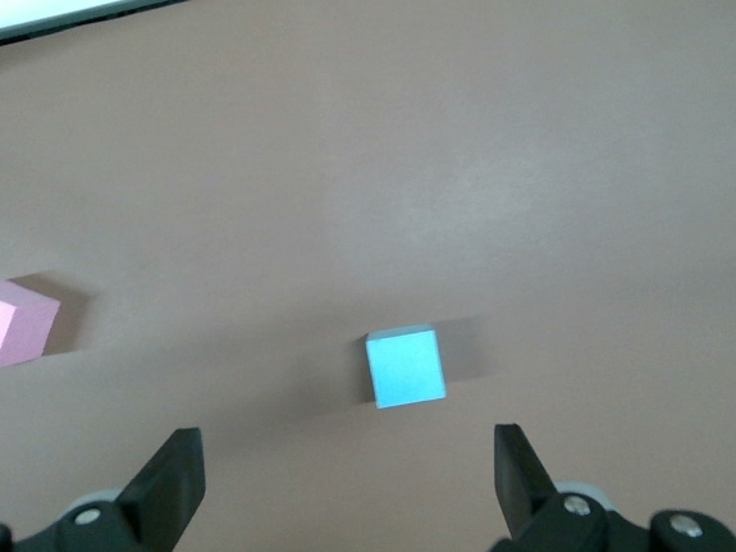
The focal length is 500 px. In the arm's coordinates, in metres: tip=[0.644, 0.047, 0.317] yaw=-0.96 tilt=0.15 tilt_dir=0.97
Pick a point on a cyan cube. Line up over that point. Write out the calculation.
Cyan cube: at (403, 355)
Spot straight below the gripper: (387, 320)
Offset right in the picture ≈ 0.016 m
Offset up in the picture ≈ -0.024 m
Picture right, in the arm's axes = (cos(yaw), sin(yaw)) = (cos(-0.96), sin(-0.96)) = (0.574, -0.819)
Picture up, in the arm's axes = (-sin(yaw), cos(yaw)) = (0.819, 0.574)
Move = offset right × picture right + offset up × picture up = 0.016 × (0.574, -0.819) + (-0.024) × (0.819, 0.574) = (-0.010, -0.027) m
Target = tip + move = (0.644, 0.047) + (-0.010, -0.027) = (0.634, 0.020) m
Length of the move = √((-0.010)² + (-0.027)²) = 0.029 m
Lined up before moving (within 0.02 m)? 0.029 ≥ 0.02, so no
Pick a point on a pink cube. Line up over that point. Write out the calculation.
Pink cube: at (12, 316)
Spot straight below the gripper: (387, 320)
Offset right in the picture ≈ -0.337 m
Offset up in the picture ≈ 0.011 m
Picture right, in the arm's axes = (cos(yaw), sin(yaw)) = (cos(-0.96), sin(-0.96)) = (0.574, -0.819)
Picture up, in the arm's axes = (-sin(yaw), cos(yaw)) = (0.819, 0.574)
Move = offset right × picture right + offset up × picture up = -0.337 × (0.574, -0.819) + 0.011 × (0.819, 0.574) = (-0.184, 0.282) m
Target = tip + move = (0.644, 0.047) + (-0.184, 0.282) = (0.460, 0.329) m
Length of the move = √((-0.184)² + 0.282²) = 0.337 m
Lined up before moving (within 0.02 m)? 0.337 ≥ 0.02, so no
